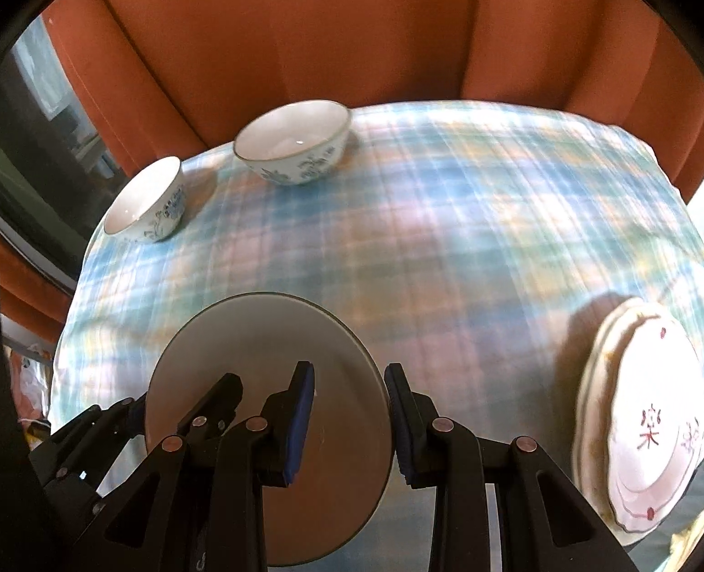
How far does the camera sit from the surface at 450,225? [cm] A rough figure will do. 25 cm
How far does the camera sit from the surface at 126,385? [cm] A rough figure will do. 21 cm
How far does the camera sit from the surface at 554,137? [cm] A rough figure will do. 31 cm
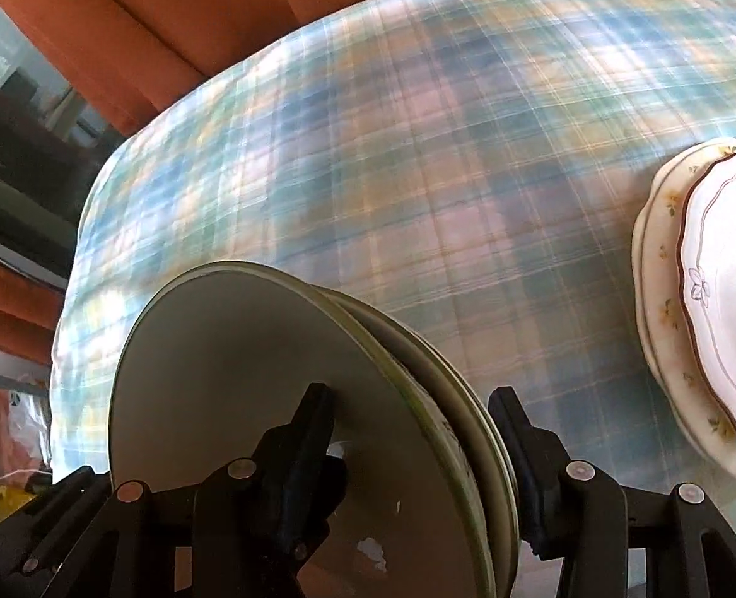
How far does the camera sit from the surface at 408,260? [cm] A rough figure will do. 24 cm
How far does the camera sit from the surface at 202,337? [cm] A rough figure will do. 11 cm
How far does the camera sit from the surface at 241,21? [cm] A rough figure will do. 39 cm
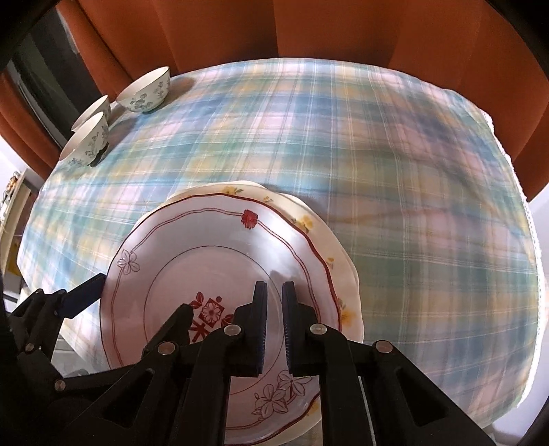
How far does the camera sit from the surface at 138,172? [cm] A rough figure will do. 25 cm
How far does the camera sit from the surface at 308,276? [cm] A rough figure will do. 12 cm
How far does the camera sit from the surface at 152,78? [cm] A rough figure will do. 30 cm
